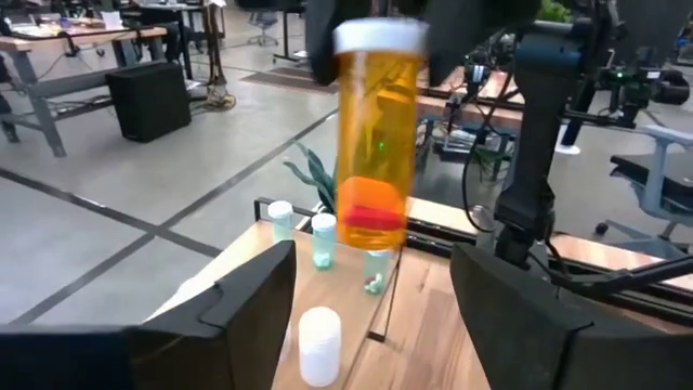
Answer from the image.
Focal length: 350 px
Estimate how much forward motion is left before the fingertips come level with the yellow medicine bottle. Still 1.3 centimetres.
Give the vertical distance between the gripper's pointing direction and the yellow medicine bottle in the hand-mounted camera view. Estimate: 6.3 centimetres up.
